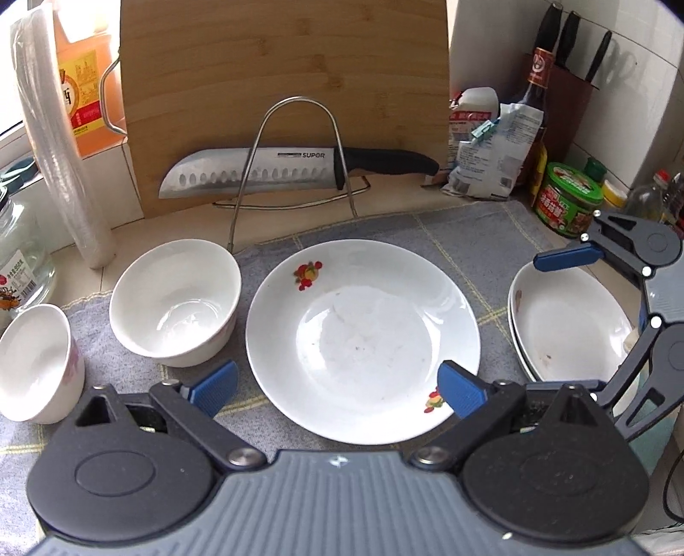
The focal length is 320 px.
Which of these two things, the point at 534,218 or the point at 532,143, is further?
the point at 534,218

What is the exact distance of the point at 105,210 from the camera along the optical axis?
0.311 meters

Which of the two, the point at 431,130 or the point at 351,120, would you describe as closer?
the point at 351,120

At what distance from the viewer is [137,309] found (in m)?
0.229

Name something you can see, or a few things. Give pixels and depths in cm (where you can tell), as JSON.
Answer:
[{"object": "large knife", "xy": [295, 169], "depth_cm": 29.7}, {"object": "white bowl", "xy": [175, 299], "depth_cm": 26.2}, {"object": "dark bottle", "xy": [539, 104], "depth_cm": 33.6}, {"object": "glass jar", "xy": [19, 260]}, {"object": "knife block", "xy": [573, 107], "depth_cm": 35.1}, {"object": "green-lidded tub", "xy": [570, 199], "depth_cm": 35.4}]

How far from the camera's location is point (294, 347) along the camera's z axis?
0.250m

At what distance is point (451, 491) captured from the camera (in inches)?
1.85

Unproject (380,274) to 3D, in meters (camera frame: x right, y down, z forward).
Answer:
(0.039, -0.012, 0.296)

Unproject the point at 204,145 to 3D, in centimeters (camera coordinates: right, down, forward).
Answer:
(-12.4, -13.2, 25.8)

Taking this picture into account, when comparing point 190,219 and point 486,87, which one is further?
point 486,87

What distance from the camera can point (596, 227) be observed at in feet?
0.615

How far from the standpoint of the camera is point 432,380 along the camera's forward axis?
0.780ft

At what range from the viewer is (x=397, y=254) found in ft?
0.961

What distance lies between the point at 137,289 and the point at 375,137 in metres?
0.281

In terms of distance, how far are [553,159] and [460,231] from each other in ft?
0.886

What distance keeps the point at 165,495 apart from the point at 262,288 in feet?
0.711

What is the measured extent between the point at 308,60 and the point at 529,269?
30.2 cm

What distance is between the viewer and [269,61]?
0.238m
